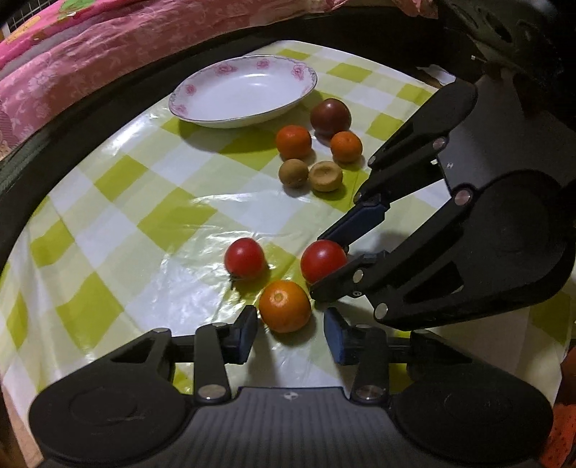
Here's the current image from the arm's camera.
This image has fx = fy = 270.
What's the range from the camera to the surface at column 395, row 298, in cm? 9.7 cm
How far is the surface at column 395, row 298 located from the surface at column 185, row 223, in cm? 17.8 cm
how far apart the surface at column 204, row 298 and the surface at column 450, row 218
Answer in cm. 15.7 cm
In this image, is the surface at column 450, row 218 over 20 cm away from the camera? no
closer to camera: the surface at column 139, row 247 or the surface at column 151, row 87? the surface at column 139, row 247
